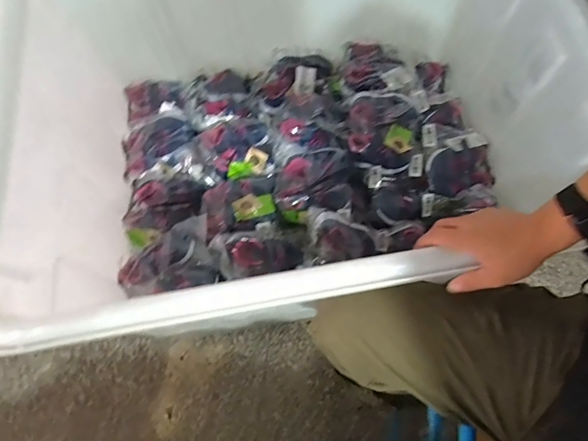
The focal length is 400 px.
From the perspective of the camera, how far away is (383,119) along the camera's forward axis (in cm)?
88.6

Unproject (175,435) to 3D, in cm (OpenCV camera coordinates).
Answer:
(-29.0, 53.1, 102.3)

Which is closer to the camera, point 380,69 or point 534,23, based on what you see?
point 534,23

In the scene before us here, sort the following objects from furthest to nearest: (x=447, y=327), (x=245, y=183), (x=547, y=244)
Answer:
(x=245, y=183) > (x=447, y=327) > (x=547, y=244)

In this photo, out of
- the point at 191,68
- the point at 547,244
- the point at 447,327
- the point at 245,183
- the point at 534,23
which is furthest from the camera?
the point at 191,68

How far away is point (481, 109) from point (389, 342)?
640mm

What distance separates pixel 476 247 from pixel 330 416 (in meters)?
0.722

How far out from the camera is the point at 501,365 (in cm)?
45.0

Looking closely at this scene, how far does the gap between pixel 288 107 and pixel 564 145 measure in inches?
23.17

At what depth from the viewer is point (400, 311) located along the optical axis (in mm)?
495

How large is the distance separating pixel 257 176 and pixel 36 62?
42.5 cm

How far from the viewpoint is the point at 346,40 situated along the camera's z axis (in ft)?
3.271

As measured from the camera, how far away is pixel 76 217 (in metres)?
0.748

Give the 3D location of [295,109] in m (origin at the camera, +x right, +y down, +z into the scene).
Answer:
(0.006, -0.260, 0.951)

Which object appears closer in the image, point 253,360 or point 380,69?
point 380,69

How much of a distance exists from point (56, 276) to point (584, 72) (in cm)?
85.4

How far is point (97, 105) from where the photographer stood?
2.950 ft

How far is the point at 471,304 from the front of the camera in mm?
478

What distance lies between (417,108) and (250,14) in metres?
0.436

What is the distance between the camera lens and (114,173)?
916mm

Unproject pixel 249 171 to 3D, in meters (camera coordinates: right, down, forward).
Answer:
(-0.095, -0.108, 0.898)

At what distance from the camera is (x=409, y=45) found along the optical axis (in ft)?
3.297

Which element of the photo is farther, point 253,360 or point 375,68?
point 253,360
